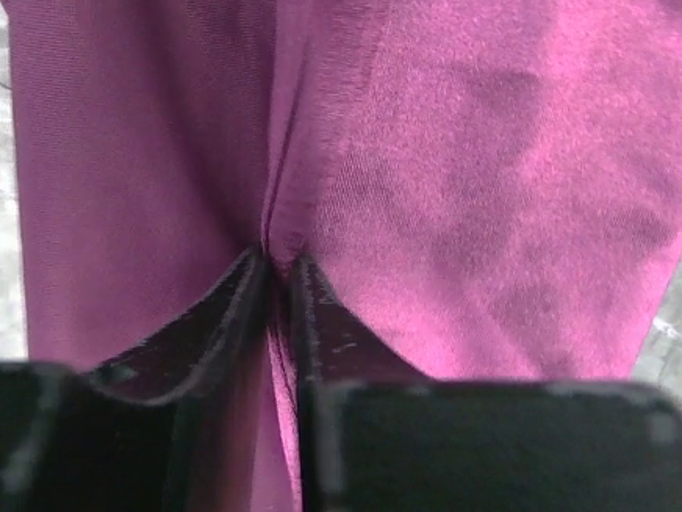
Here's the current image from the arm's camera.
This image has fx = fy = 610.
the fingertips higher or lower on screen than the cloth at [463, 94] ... lower
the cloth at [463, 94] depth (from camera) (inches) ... 5.4
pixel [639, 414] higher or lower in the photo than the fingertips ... lower
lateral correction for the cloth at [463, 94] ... right
